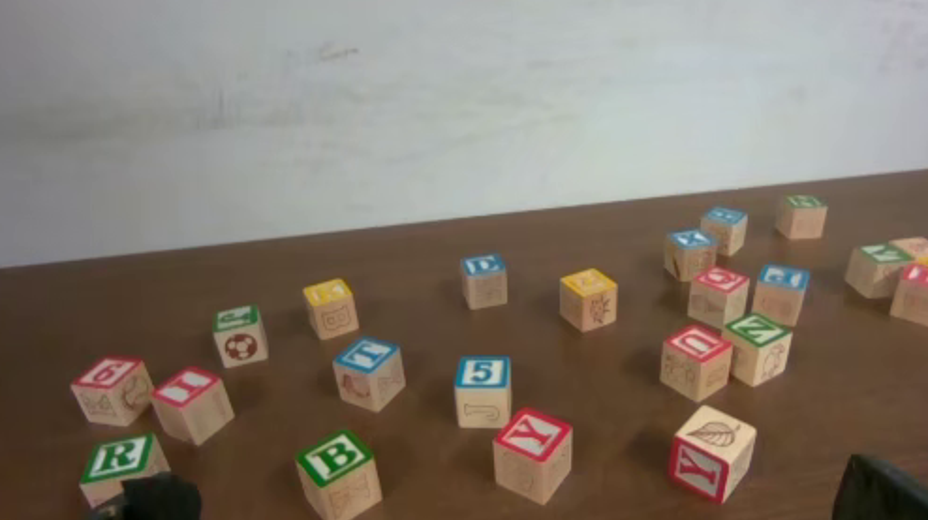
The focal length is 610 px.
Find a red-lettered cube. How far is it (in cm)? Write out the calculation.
Position in the image: (696, 353)
Endpoints: (663, 345), (728, 378)
Apparent size = √((728 − 663)² + (378 − 345)²) = 73 px
Actual size ≈ 4.5 cm
Depth = focal length × actual size ÷ apparent size = 610 × 4.5 ÷ 73 = 37.6 cm
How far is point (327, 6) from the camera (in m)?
0.518
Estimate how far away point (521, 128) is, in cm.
59.2
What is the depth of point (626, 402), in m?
0.369
